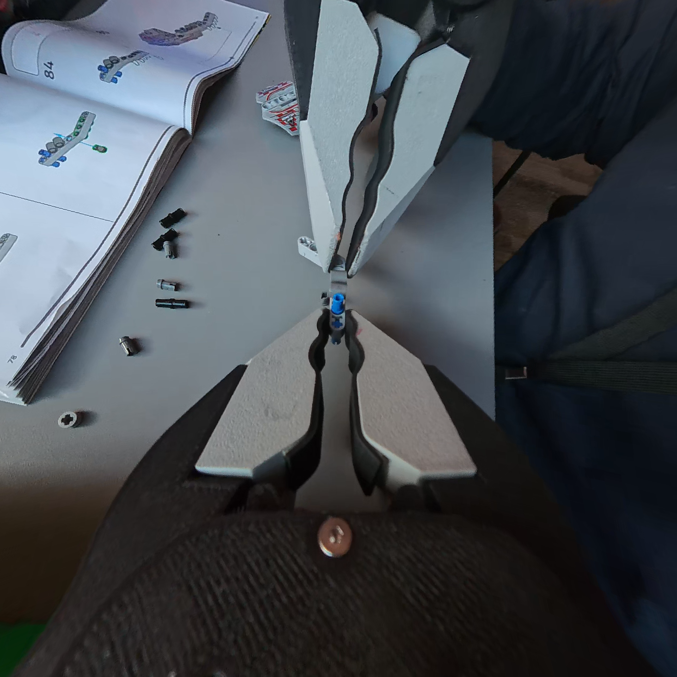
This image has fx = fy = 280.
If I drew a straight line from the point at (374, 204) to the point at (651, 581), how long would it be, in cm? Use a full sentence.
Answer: The distance separating the point at (374, 204) and the point at (651, 581) is roughly 22.1 cm.
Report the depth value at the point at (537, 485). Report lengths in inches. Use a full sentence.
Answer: The point at (537, 485) appears at a camera distance of 2.4 in.
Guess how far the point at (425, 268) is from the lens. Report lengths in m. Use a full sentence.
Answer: The point at (425, 268) appears at a camera distance of 0.199 m.
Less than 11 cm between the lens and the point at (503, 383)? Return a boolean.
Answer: False
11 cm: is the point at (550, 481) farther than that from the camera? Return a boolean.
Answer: True
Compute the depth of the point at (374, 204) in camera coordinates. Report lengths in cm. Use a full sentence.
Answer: The range from the camera to the point at (374, 204) is 13.1 cm.
